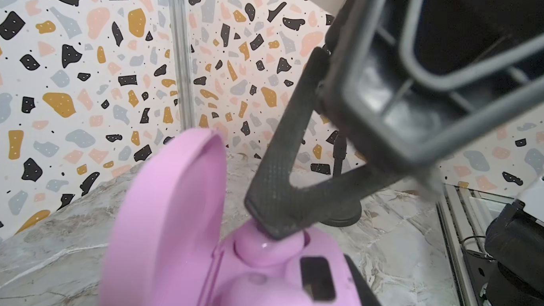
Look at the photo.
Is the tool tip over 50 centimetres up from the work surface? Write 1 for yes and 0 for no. 0
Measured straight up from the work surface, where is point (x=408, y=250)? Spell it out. zero centimetres
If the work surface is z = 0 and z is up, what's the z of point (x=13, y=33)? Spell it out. thirty-one centimetres
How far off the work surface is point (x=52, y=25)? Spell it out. thirty-two centimetres
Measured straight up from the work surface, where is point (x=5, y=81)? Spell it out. twenty-four centimetres
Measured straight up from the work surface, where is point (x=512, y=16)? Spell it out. thirty-five centimetres
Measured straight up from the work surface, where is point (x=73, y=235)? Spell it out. zero centimetres
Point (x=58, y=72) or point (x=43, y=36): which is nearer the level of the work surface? point (x=58, y=72)
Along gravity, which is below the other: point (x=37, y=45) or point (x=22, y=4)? point (x=37, y=45)
